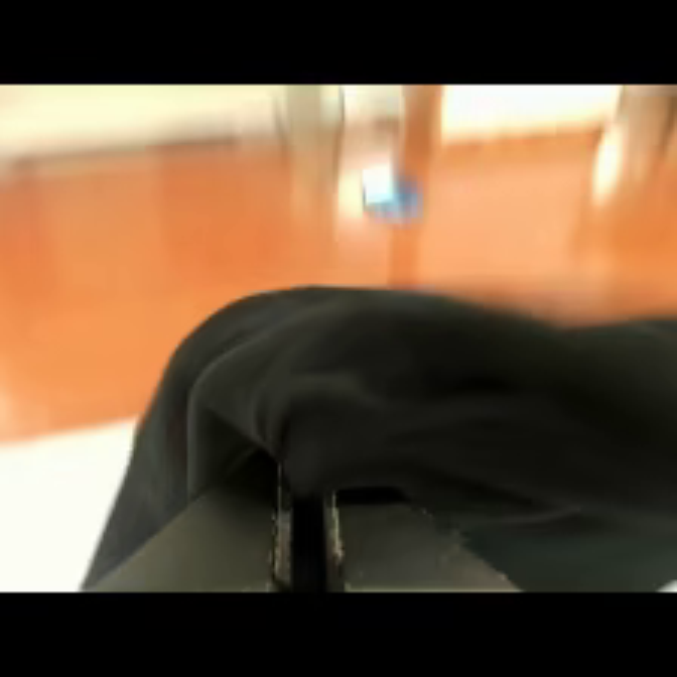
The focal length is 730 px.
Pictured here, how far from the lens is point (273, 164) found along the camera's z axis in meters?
0.905

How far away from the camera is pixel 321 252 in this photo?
0.911 metres

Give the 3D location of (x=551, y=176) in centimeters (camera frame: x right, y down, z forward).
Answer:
(32.9, -24.2, 101.2)

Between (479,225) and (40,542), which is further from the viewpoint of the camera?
(479,225)

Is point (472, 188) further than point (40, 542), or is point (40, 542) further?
point (472, 188)

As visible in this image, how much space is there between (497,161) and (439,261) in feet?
0.548

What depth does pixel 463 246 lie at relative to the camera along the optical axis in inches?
38.16

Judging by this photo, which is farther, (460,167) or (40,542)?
(460,167)

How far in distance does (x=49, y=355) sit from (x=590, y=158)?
77.2 centimetres

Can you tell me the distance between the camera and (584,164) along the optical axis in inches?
40.41

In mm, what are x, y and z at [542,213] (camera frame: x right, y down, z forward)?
(314, -189, 1002)

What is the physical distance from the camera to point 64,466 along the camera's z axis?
774 mm

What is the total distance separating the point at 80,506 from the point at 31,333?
7.69 inches

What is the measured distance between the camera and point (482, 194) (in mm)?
984

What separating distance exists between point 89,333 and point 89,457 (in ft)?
0.447

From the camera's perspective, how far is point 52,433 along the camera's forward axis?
78.6 centimetres

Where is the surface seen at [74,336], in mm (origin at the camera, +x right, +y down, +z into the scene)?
(-266, -14, 800)

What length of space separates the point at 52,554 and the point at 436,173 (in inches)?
25.90

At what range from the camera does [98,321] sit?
0.809m

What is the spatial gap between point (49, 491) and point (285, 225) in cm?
41.1

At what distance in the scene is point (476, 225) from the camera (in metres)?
0.977
